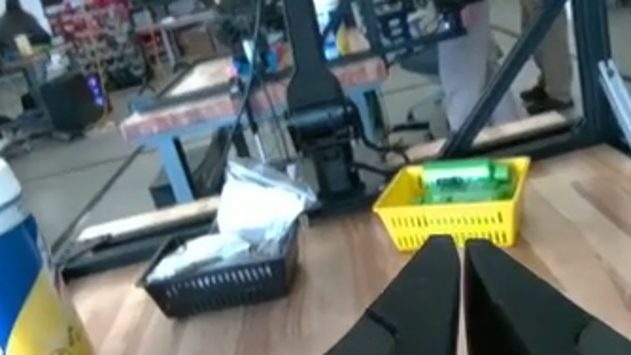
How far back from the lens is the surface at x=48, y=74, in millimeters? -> 5255 mm
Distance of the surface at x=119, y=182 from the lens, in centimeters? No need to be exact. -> 505 cm
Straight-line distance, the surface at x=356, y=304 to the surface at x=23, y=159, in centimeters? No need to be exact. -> 568 cm
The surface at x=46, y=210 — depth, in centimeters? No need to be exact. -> 483 cm
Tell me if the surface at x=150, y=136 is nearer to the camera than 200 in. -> yes
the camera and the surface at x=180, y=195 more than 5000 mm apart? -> no
